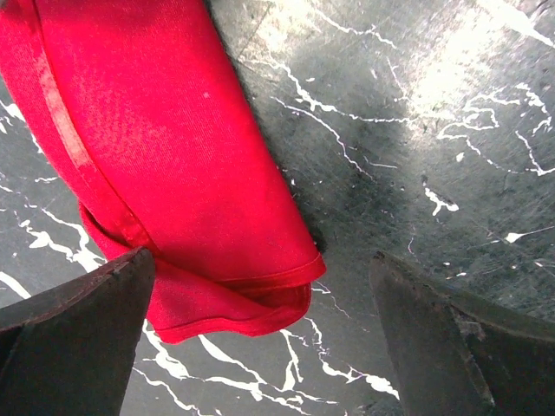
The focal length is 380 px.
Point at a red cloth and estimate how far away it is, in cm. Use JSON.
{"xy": [115, 68], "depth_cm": 12.8}
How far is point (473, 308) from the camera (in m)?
0.09
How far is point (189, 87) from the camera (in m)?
0.13
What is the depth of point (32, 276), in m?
0.19
